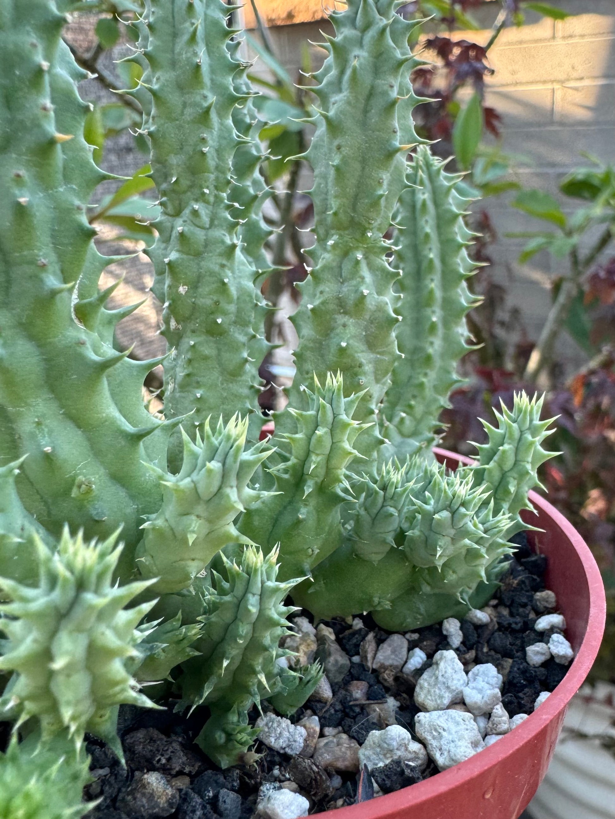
Edge to edge, how wide is the white pebble at pixel 448,736 (inches)?

0.4 in

Taking depth into account, what's the distance between the white pebble at pixel 448,736 and the tall upright cactus stem at pixel 428,302 (inches)?

3.8 in

Quick question, how long is the gray gravel stone at pixel 391,749 (inches)?

0.5 in

